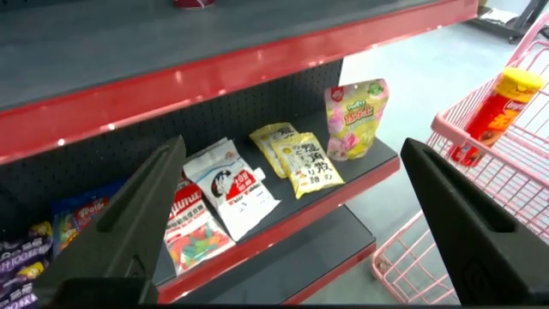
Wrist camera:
What's the camera depth reading for the surface at 183,15? Measure in cm. Round it. Number only.
38
The surface at 428,76 or the surface at 312,234, which one's closer?
surface at 312,234
ok so the surface at 405,209 and the surface at 26,190, which one is further away from the camera in this shot
surface at 405,209
